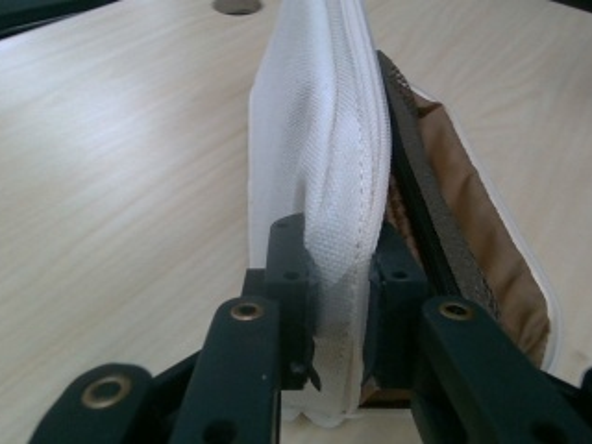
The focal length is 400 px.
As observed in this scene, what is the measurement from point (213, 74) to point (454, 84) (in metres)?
0.189

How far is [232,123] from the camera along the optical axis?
0.890ft

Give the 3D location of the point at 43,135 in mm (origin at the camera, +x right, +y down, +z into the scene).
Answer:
(-163, -55, 253)

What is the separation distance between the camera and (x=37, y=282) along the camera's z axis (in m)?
0.188

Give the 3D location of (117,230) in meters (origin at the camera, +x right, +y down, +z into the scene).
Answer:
(-0.094, 0.004, 0.209)

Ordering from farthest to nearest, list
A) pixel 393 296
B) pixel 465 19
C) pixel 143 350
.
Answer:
pixel 465 19
pixel 143 350
pixel 393 296

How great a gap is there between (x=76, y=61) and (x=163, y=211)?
0.598 feet

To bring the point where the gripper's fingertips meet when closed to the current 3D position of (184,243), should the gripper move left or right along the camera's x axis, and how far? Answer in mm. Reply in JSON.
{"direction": "left", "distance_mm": 67}

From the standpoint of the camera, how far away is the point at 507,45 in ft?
1.193

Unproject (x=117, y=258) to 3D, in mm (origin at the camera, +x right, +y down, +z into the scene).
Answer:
(-89, 18, 198)

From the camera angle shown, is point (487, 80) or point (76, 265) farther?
point (487, 80)

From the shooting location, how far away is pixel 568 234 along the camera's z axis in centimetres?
22.4

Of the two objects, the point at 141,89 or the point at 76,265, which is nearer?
the point at 76,265

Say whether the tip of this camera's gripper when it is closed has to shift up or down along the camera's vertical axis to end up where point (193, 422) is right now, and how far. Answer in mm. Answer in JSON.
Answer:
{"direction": "down", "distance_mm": 18}

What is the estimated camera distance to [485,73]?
1.085ft

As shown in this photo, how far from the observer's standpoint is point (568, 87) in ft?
1.059

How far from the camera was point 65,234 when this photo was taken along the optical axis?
0.206 m

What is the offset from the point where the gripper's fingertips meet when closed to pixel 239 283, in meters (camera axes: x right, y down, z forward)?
(-0.036, 0.023, 0.080)

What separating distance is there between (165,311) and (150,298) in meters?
0.010

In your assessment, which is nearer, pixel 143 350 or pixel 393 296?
pixel 393 296

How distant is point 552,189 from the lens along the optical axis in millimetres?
246

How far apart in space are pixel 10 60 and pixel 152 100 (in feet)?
0.434

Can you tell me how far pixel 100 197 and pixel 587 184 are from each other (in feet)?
0.962

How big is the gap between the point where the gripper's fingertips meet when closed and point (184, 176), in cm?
14.9

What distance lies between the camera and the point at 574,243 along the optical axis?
0.722ft

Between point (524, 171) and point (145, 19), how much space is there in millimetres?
339

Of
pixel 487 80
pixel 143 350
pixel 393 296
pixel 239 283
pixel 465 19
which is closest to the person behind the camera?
pixel 393 296
